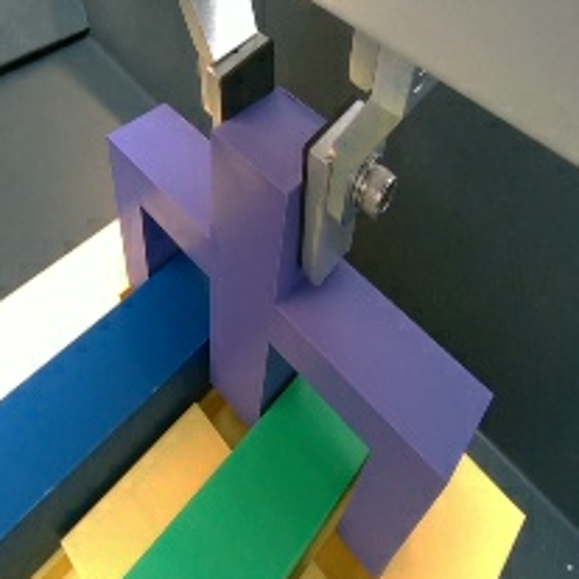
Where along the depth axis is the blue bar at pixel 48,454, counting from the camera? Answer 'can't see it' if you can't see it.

149 mm.

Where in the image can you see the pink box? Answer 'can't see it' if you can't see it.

can't see it

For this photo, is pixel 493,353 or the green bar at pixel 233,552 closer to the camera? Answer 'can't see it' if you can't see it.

The green bar at pixel 233,552.

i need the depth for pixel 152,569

137 mm.

